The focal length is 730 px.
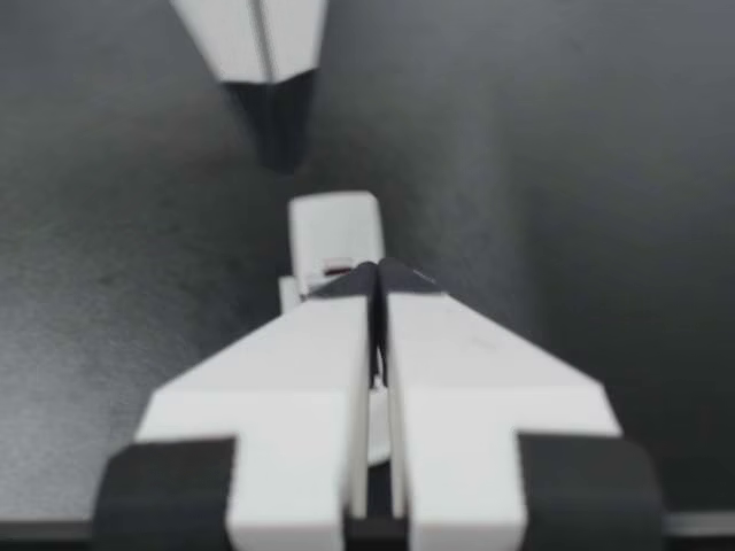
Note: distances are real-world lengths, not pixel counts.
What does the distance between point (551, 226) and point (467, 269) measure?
5.5 cm

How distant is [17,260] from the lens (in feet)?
1.309

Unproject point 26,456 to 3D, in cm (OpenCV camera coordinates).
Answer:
(-16.0, 8.1, 34.8)

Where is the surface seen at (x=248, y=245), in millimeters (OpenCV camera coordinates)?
(-63, -23, 401)

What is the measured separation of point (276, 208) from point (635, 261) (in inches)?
7.82

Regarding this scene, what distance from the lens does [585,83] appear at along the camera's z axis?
451 mm

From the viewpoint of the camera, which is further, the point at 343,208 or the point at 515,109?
the point at 515,109

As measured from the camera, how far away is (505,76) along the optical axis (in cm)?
45.4

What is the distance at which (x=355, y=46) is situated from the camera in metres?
0.468

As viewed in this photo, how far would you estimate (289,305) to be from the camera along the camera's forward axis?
0.381m

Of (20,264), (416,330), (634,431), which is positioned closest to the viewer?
(416,330)

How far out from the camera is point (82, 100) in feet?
1.480

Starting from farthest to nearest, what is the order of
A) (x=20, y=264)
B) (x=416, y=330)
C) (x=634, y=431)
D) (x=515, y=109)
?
(x=515, y=109)
(x=20, y=264)
(x=634, y=431)
(x=416, y=330)

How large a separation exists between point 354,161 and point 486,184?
77 millimetres

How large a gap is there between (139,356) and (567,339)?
21.8 cm

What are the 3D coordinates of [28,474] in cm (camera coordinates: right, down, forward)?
(-15.8, 8.9, 34.3)

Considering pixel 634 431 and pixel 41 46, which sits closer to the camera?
pixel 634 431

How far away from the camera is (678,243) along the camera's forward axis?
1.305 ft

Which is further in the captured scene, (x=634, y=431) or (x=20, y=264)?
(x=20, y=264)

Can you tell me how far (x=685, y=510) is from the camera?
333 mm

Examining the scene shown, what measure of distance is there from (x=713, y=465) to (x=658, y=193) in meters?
0.154

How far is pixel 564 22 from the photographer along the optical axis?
1.562ft

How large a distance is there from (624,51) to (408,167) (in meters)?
0.166
